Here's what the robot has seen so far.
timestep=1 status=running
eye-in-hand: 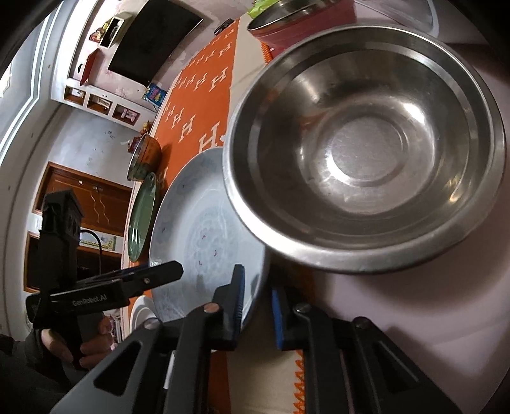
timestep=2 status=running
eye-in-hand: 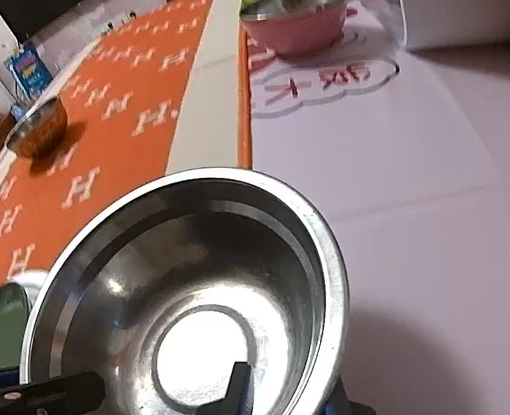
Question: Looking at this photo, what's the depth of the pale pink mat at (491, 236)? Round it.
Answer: Approximately 7 inches.

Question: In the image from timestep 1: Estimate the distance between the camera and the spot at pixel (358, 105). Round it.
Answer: Approximately 4 inches.

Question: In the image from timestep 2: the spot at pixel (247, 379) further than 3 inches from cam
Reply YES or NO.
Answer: YES.

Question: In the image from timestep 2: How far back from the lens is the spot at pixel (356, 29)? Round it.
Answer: Approximately 16 inches.

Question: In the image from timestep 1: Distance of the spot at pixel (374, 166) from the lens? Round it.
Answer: Approximately 4 inches.

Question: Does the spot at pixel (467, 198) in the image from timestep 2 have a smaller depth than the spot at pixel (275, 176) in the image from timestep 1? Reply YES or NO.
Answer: NO.

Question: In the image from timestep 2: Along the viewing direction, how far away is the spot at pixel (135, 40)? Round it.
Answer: Approximately 29 inches.

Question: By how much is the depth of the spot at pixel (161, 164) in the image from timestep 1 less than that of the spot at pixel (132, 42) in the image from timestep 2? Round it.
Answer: 15 inches.

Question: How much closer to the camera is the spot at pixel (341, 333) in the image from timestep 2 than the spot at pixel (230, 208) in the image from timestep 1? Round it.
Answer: 2 inches.

